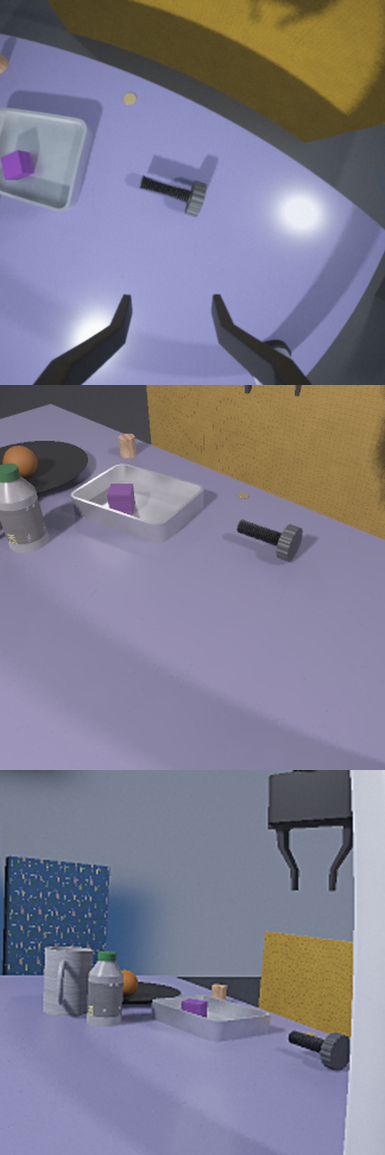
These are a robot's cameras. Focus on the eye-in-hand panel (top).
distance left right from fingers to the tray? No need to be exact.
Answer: Left by 20 cm
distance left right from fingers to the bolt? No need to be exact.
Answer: Right by 1 cm
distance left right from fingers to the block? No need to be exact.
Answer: Left by 23 cm
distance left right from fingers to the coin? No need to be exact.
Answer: Left by 6 cm
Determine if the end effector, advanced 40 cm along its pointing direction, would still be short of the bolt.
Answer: No
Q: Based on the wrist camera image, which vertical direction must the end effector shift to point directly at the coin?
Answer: Up
